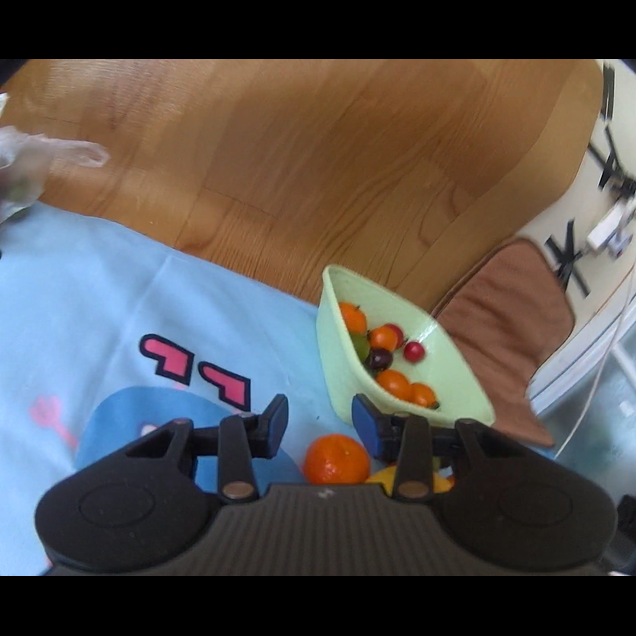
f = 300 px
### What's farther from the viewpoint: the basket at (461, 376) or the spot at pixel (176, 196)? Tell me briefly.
It would be the basket at (461, 376).

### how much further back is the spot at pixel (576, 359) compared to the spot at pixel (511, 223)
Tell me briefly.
Looks like 19.2 cm.

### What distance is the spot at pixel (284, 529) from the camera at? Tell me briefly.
4.6 cm from the camera.

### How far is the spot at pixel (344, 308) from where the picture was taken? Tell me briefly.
Estimated at 26.8 cm.

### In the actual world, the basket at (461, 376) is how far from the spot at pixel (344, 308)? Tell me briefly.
About 14.6 cm, straight-line.

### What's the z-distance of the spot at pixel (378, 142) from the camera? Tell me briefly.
Around 23.7 cm.

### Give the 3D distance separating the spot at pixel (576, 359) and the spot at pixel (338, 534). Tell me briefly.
Around 73.0 cm.

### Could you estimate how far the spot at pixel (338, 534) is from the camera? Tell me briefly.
Roughly 4.6 cm.

